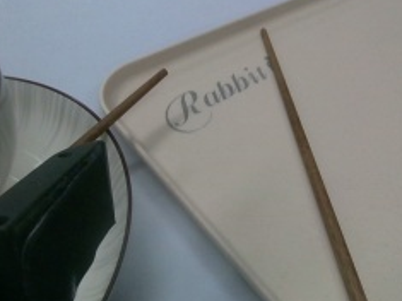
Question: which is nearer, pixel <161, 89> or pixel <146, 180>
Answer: Pixel <146, 180>.

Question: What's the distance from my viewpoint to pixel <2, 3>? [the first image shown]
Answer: Roughly 31.2 centimetres.

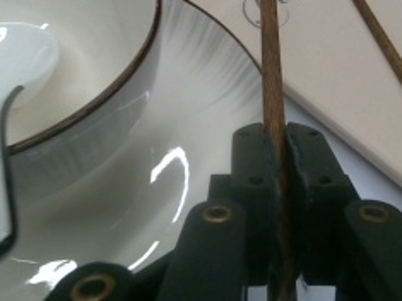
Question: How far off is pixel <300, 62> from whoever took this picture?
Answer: Roughly 20.6 centimetres.

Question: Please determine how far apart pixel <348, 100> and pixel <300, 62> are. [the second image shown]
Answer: Roughly 3.5 centimetres.

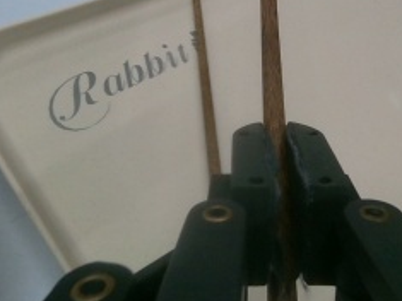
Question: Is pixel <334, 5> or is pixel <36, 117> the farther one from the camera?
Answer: Pixel <334, 5>.

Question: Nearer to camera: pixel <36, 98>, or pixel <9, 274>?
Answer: Pixel <9, 274>.

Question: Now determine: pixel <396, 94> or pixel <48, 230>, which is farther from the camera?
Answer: Pixel <396, 94>.

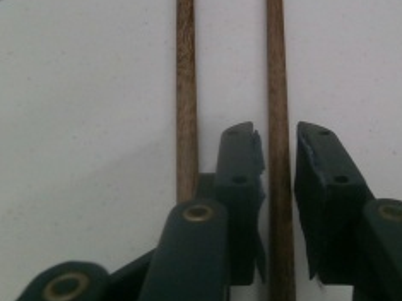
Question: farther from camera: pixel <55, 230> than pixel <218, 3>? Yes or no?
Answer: No.

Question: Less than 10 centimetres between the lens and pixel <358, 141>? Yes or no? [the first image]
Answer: No.

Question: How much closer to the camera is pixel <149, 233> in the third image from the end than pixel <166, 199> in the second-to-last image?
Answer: 3.0 centimetres.

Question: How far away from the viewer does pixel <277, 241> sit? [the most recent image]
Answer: Roughly 9.4 centimetres.

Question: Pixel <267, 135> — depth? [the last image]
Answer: Roughly 10.8 centimetres.

